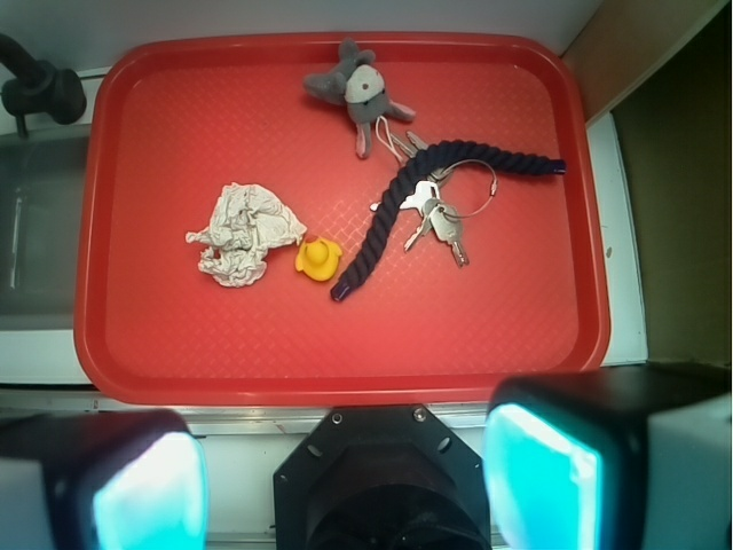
Say how far the crumpled white cloth @ <241, 232> is from the yellow rubber duck @ <320, 258>. about 61 mm
Tell me if the red tray @ <344, 386> is nearer to the camera than 630 mm. (yes/no) yes
what is distance of the spot at pixel <173, 21> to the camera about 293 mm
what depth is the crumpled white cloth @ <241, 232> at about 276 mm
Estimate how far from the lens the grey plush toy @ <359, 89> is. about 278 mm
